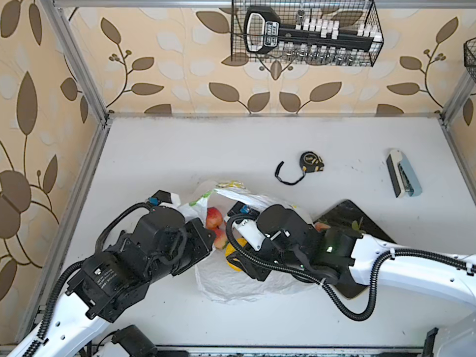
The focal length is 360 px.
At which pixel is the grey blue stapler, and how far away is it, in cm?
(400, 172), 104.2 cm
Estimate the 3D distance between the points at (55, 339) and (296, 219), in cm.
36.6
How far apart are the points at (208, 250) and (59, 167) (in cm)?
63.2
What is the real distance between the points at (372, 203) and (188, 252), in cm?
58.8
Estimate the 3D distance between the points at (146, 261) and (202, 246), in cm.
12.3
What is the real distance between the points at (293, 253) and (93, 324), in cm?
30.0
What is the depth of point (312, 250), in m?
0.579
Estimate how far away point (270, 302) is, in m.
0.734
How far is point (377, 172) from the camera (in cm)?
108.5
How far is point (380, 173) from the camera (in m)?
1.083
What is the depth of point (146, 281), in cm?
51.3
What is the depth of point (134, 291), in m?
0.494
